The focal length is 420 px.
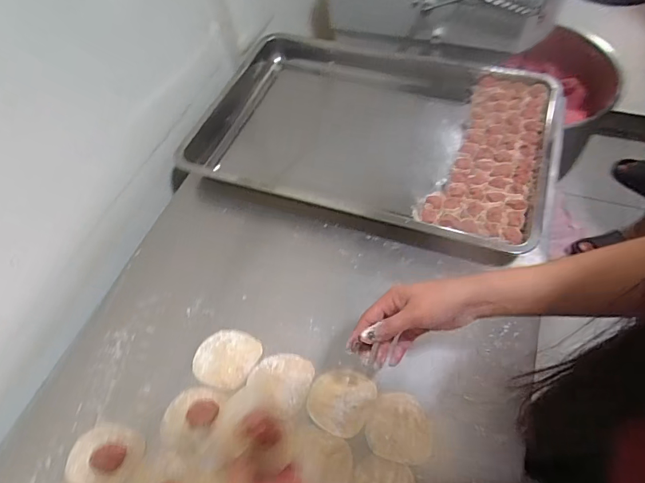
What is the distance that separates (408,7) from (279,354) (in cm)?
74.9

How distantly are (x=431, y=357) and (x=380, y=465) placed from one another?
0.14 metres

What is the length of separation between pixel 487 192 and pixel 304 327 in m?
0.34

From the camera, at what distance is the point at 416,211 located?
2.034 ft

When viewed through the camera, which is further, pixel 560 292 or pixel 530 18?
pixel 530 18

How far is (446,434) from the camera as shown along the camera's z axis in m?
0.48

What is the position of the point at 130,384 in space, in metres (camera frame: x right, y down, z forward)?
(-0.248, 0.186, 0.559)

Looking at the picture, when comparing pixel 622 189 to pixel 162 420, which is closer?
pixel 162 420

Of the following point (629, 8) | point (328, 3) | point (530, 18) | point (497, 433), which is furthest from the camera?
point (629, 8)

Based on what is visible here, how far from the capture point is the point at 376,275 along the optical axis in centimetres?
60.8

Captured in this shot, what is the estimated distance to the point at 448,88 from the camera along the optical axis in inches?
30.22

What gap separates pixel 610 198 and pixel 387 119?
1115mm

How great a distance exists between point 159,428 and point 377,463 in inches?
10.61

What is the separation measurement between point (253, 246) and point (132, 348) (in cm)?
21.6

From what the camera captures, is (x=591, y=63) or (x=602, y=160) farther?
(x=602, y=160)

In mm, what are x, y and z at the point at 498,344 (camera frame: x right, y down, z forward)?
(227, 133, 529)

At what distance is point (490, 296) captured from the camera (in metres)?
0.41

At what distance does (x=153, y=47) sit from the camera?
0.74m

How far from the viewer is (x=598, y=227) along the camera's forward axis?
1.40 meters

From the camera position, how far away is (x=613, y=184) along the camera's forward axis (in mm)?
1451

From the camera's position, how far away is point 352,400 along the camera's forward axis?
20.35 inches

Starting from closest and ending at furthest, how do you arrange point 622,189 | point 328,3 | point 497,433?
point 497,433, point 328,3, point 622,189

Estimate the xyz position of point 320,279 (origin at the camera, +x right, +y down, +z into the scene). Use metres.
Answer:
(-0.003, 0.056, 0.612)
